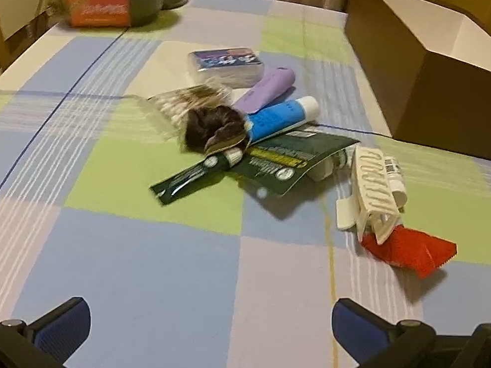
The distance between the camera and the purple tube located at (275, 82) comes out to 40.2 cm.
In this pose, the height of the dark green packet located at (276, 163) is 3.4 cm.
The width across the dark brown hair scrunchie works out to 5.4 cm.
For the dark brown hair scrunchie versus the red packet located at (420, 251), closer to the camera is the red packet.
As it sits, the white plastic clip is 4.9 cm tall.
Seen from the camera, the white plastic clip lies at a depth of 24.7 cm.
